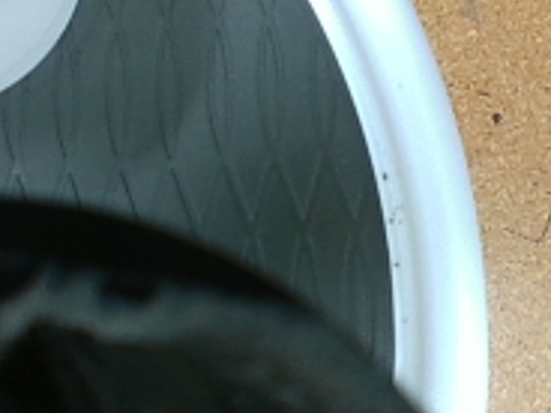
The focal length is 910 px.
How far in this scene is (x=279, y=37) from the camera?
6.96 inches

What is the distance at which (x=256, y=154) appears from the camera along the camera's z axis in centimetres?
17.6

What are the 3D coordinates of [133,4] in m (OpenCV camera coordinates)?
(-0.027, -0.039, 0.176)

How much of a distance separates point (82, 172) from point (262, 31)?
44 millimetres

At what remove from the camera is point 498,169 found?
35.8 cm

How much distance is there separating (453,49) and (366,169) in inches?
7.81

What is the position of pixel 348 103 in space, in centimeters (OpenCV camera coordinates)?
(1.4, -2.0, 17.7)

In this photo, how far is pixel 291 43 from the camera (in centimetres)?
17.7

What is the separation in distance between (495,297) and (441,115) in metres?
0.199

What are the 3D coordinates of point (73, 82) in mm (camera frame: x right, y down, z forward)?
(-39, -24, 175)

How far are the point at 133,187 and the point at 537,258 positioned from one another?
223 millimetres

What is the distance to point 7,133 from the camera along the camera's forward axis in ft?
0.571

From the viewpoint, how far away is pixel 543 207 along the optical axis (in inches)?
14.08

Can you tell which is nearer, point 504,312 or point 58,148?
point 58,148

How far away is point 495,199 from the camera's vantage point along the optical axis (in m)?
0.357

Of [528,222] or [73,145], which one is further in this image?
[528,222]

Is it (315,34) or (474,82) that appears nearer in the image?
(315,34)

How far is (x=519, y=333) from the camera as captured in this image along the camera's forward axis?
0.353 metres

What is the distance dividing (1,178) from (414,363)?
0.280 ft

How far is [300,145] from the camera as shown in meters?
0.176
